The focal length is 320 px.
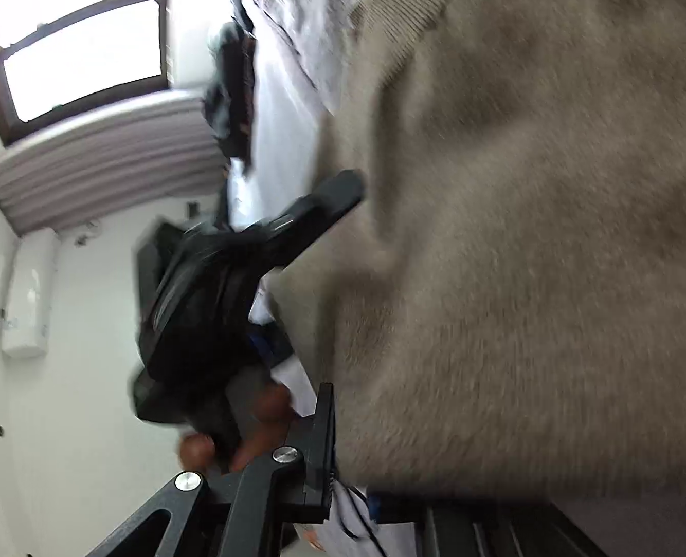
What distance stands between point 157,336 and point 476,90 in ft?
0.518

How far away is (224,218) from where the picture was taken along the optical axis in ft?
4.739

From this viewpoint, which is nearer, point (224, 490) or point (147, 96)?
point (224, 490)

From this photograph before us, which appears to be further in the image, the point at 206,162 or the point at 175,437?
the point at 206,162

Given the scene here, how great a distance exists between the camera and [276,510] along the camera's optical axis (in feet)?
0.182

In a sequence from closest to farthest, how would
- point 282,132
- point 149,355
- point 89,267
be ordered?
point 149,355, point 282,132, point 89,267

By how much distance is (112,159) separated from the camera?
4.605ft

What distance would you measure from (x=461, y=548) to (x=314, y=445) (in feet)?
0.167

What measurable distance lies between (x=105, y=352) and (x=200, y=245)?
1.772m

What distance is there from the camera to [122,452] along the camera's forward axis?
1092 millimetres

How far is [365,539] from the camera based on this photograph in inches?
11.59

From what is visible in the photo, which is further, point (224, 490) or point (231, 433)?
point (231, 433)

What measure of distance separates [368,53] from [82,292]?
2.056 m

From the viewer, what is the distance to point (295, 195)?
0.352 m

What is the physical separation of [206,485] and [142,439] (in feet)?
5.303

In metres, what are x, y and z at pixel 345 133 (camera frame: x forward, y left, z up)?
(0.186, -0.001, 0.092)

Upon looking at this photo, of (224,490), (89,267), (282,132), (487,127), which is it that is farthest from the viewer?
(89,267)

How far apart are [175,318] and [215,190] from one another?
85.51 inches

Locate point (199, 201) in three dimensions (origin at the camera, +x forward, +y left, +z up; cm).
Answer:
(195.6, 96.6, 54.4)

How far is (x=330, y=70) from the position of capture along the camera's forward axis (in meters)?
0.220

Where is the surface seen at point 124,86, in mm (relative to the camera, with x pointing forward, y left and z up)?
(1198, 1198, 1112)

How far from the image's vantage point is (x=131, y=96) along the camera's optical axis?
1.268 m

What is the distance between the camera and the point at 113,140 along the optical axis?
4.306 ft
